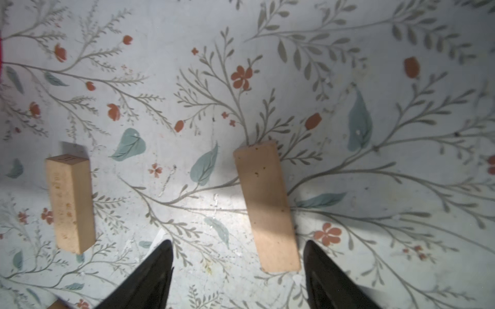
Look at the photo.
> The tan plank near 265,203 is how far from the lettered plank near 71,203?
15.0 cm
> how big is the lettered plank near 71,203 lengthwise
7.9 cm
> In terms of distance to the camera, which is greater: the lettered plank near 71,203 or the tan plank near 265,203?
the lettered plank
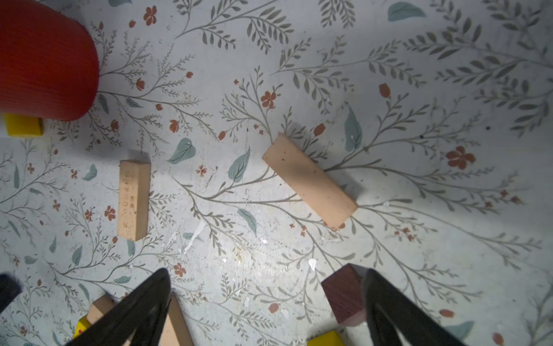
> how big is the plain tan plank lengthwise
7.5 cm
